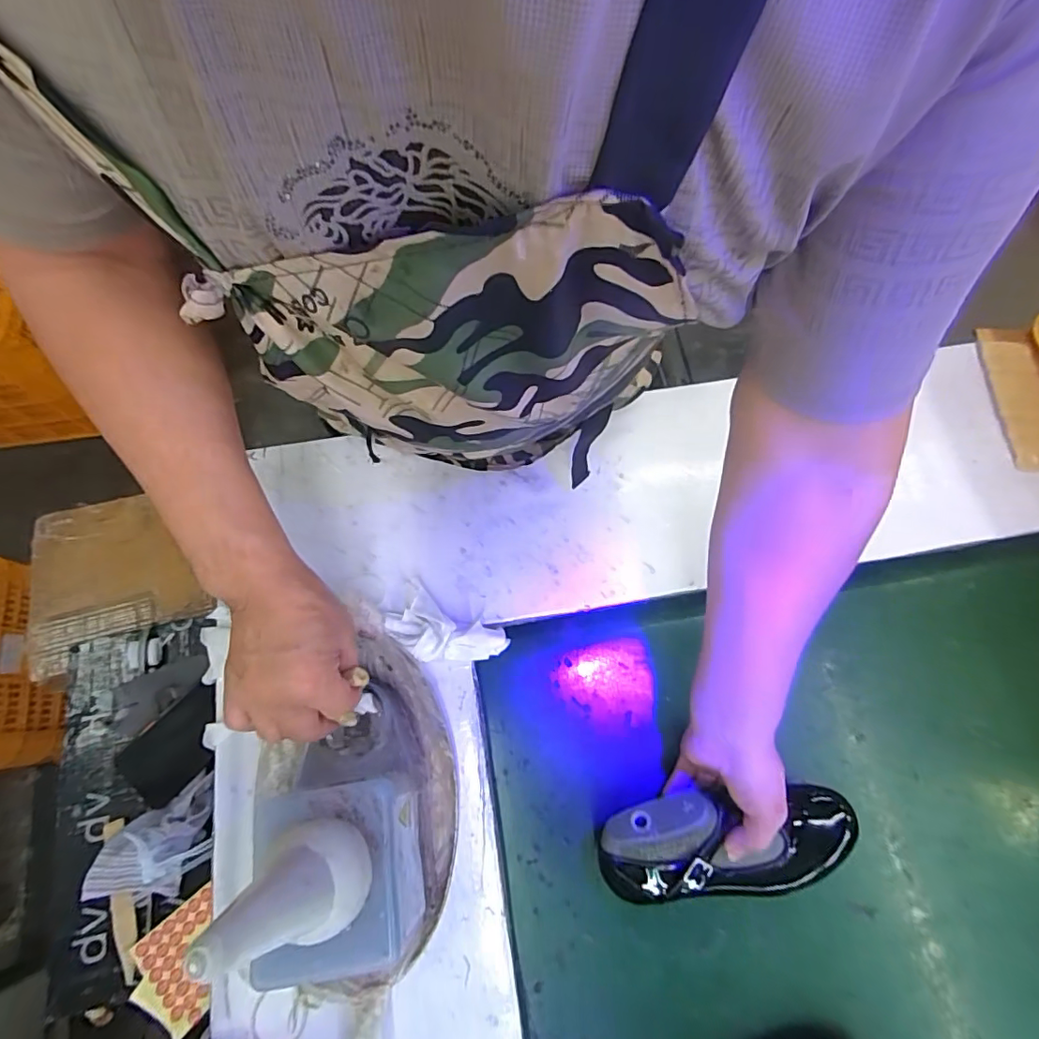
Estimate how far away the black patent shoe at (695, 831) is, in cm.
47.5
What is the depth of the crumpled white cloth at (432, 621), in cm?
52.4
